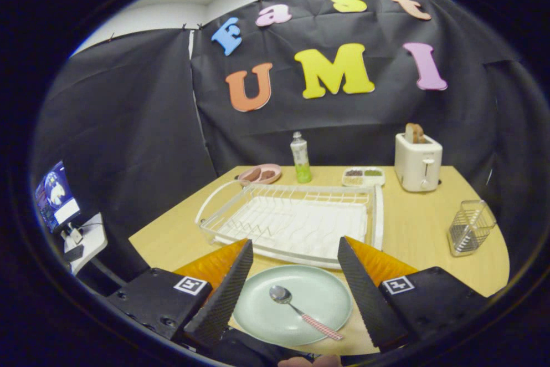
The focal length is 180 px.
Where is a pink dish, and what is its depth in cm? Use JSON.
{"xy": [264, 177], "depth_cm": 75.9}
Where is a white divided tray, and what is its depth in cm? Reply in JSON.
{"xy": [363, 176], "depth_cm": 66.5}
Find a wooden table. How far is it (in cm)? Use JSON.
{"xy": [420, 228], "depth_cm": 34.0}
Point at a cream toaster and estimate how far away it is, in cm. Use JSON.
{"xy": [417, 161], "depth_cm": 44.0}
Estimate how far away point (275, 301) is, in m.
0.207
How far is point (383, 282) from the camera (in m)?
0.065
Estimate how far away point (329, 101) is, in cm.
76.3
